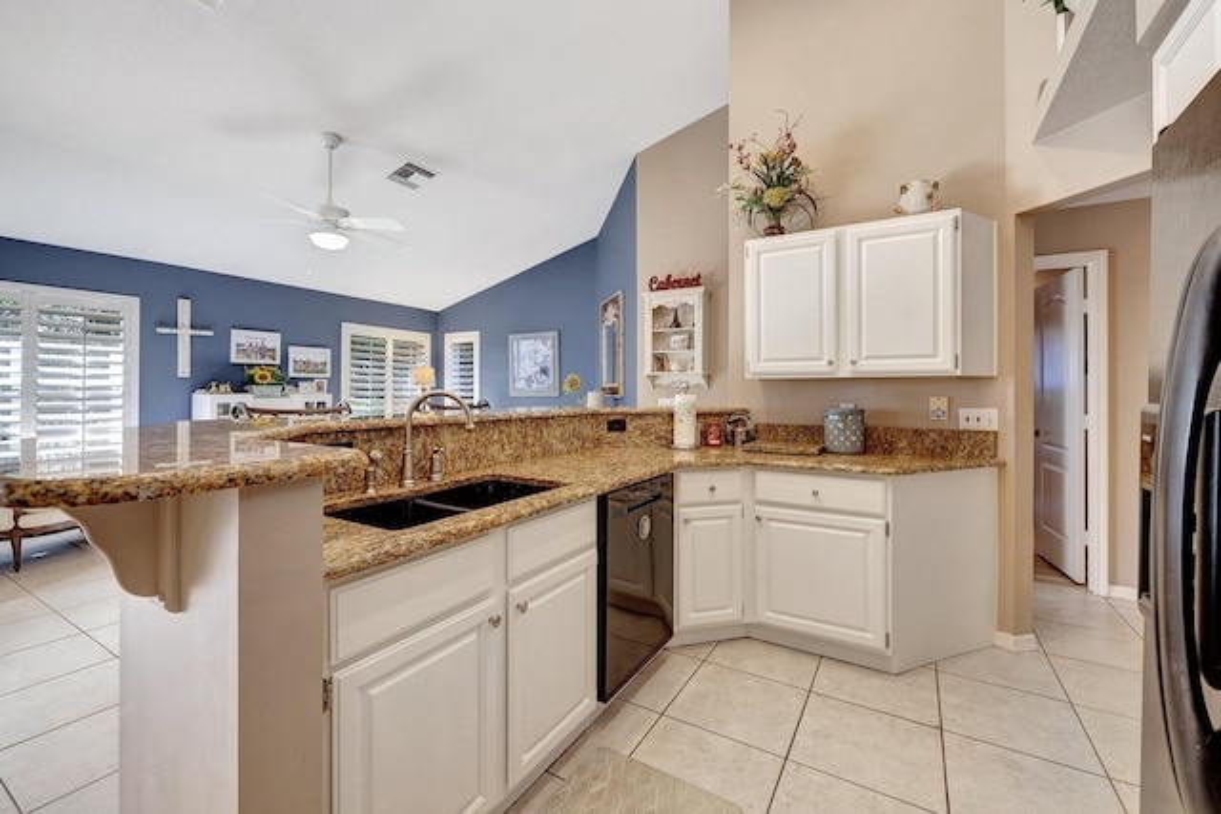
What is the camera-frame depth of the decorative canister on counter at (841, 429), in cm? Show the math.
Edge pixels: (844, 403), (844, 454)
Real size parallel to the image plane: about 25.9 cm
Size in the image = 454 - 403 = 51 px
Focal length: about 520 px
Distance = focal length * real size / size in the image = 520 * 25.9 / 51 = 264.1 cm
